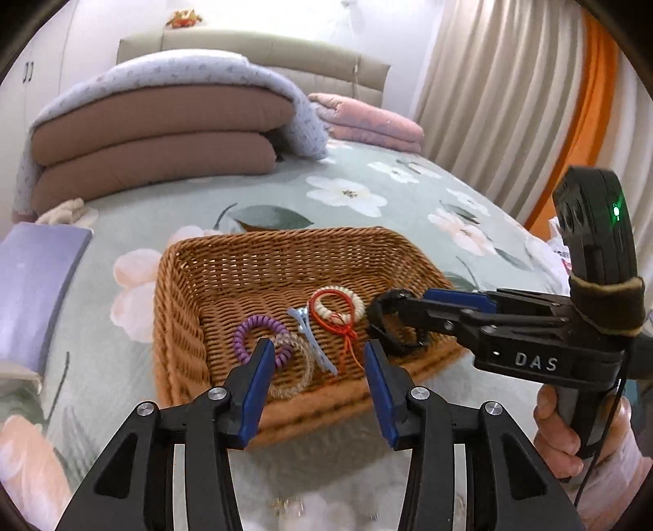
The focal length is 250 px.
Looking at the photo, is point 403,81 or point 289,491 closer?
point 289,491

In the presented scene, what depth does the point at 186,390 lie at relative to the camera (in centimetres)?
13.2

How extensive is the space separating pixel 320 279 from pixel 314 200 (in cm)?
24.4

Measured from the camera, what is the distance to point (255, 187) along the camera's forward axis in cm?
47.5

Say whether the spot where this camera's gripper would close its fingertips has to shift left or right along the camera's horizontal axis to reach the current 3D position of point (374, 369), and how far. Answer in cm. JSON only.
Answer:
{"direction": "right", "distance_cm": 2.1}

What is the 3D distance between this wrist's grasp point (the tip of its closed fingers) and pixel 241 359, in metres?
0.091

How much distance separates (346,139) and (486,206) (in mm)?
719

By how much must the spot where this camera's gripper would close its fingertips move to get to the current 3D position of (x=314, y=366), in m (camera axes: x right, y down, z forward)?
(-0.005, 0.036, 0.068)

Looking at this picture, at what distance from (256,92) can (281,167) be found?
0.213 metres

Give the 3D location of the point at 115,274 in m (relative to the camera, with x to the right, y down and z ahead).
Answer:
(-0.258, -0.007, 0.238)

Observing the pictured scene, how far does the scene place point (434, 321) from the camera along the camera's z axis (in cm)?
17.3

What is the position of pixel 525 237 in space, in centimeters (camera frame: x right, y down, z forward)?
(80.4, -16.6, 74.3)

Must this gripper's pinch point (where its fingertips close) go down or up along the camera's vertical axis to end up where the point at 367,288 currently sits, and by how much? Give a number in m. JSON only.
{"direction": "up", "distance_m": 0.025}

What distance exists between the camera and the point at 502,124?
1131 mm

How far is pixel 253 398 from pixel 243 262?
181 millimetres

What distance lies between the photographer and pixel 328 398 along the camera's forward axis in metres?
0.140

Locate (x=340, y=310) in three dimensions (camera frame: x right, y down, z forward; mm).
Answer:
(19, 31, 253)

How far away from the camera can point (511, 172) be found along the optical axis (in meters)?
1.208

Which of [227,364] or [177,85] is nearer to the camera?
[227,364]

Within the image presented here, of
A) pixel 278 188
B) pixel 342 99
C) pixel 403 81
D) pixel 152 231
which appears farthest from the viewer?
pixel 403 81

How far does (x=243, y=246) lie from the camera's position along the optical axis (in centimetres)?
23.8

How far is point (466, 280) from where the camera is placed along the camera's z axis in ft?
1.268

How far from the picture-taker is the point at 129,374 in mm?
165

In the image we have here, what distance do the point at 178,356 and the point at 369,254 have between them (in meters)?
0.245

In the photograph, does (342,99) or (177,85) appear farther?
(342,99)

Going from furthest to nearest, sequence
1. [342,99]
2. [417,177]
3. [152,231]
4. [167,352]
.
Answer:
[342,99], [417,177], [152,231], [167,352]

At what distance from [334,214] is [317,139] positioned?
0.296m
